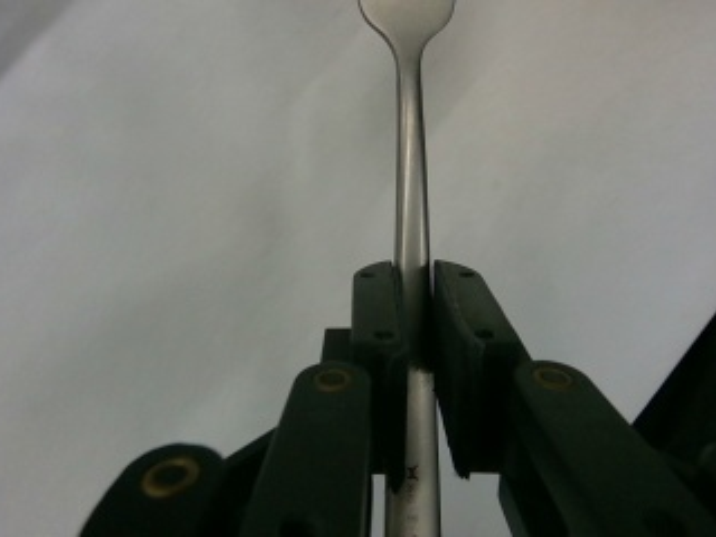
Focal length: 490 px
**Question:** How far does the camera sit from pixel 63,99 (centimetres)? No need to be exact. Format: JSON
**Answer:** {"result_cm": 14}

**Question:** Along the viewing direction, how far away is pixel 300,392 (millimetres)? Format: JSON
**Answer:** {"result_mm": 66}

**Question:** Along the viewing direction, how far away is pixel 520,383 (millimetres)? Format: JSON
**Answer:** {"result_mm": 66}

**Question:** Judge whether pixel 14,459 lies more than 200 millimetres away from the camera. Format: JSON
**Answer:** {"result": false}

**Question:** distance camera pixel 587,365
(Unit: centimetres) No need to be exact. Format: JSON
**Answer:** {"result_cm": 16}

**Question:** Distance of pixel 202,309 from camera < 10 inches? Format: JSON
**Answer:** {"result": true}

